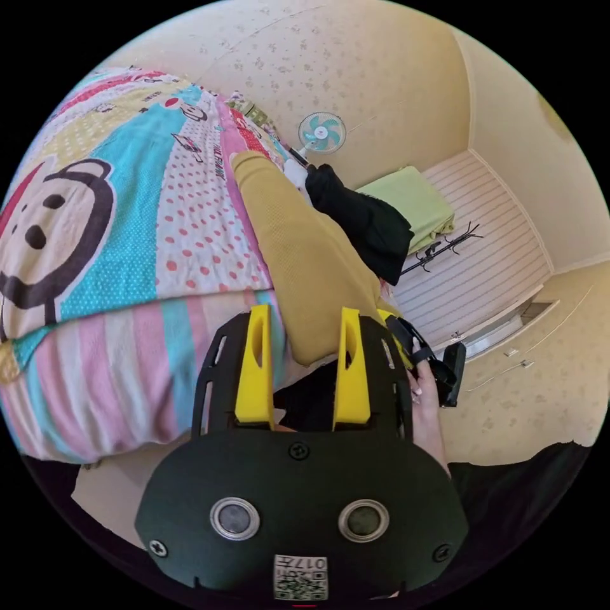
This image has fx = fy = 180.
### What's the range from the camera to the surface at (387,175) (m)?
1.828 m

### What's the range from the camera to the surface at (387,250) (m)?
0.688 m

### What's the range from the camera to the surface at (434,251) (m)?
1.742 m

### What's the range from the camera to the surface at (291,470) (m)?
0.040 m

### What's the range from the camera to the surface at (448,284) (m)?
1.843 m

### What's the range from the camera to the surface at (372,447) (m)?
0.045 m

